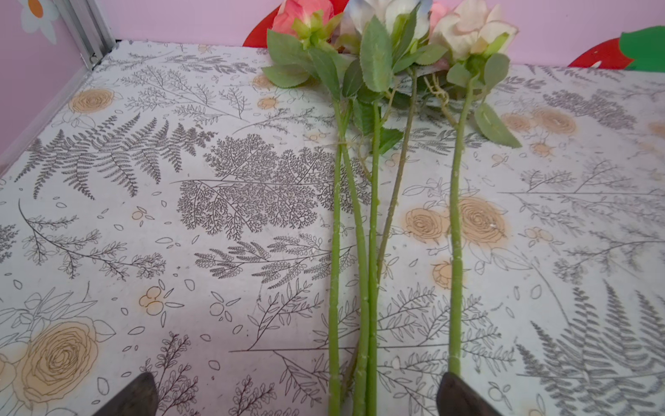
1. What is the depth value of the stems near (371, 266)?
18.4 centimeters.
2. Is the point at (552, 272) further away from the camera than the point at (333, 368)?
Yep.
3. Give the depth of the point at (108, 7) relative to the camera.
34.0 centimeters.
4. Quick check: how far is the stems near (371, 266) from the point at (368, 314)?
3.1 centimeters.
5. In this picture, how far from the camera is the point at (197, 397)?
13.5 centimeters.
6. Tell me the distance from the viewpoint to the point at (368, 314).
16.3 centimeters.
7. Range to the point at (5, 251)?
16.7 centimeters.
